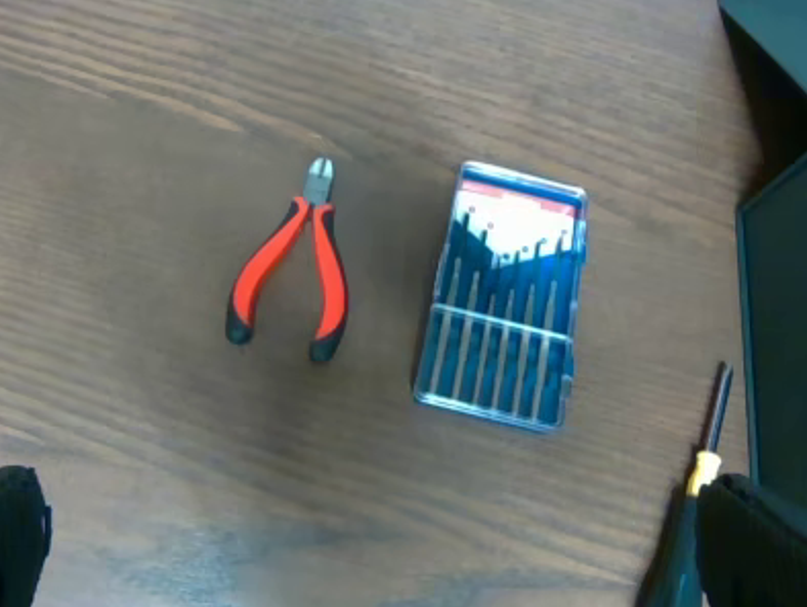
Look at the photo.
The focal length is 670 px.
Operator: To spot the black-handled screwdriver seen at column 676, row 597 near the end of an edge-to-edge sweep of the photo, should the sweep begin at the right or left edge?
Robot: left
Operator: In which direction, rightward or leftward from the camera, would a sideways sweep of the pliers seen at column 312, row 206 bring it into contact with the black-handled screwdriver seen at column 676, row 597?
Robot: rightward
